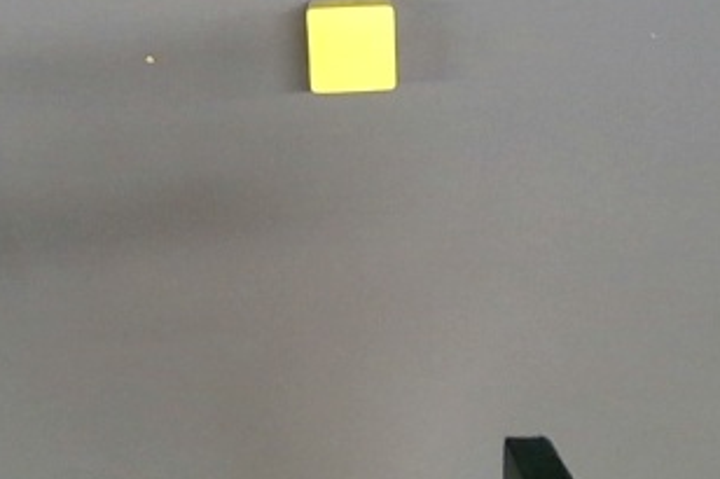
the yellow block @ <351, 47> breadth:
2.0 inches.
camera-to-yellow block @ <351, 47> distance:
20.5 inches.
